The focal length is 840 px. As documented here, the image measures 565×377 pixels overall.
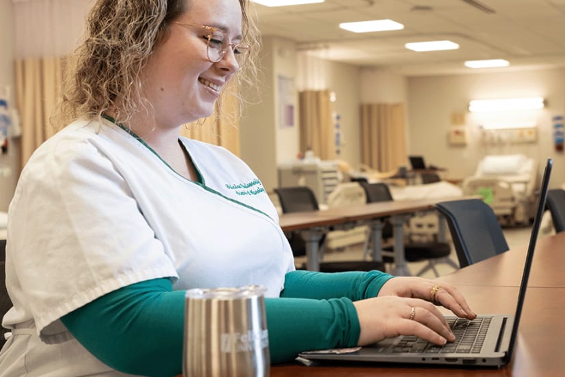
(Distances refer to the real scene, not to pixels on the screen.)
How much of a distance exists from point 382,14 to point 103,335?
886cm

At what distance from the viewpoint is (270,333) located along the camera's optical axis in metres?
1.13

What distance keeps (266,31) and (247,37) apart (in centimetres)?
930

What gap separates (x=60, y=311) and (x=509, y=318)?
0.71m

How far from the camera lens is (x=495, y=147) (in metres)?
16.0

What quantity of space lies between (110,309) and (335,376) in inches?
12.3

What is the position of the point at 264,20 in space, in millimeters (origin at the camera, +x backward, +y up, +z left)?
(-9905, 1989, 217)

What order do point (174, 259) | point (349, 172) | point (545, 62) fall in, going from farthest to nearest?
point (545, 62), point (349, 172), point (174, 259)

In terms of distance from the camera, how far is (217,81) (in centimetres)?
141

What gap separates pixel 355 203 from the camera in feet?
31.2

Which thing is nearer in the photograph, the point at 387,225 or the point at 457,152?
the point at 387,225

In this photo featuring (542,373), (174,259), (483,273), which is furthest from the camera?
(483,273)

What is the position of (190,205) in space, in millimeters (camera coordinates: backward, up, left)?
(-1324, -27, 146)

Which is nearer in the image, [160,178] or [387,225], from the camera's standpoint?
[160,178]

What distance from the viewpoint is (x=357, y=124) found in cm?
1508

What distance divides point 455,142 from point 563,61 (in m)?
2.67

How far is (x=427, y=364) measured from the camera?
1121 mm

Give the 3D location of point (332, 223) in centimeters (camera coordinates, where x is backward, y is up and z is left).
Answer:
(-501, -21, -30)

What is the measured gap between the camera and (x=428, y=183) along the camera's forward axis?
11.9 meters

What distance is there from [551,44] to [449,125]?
3.96 metres

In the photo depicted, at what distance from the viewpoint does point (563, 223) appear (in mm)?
3712

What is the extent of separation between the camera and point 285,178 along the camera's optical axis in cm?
1132

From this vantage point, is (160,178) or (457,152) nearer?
(160,178)
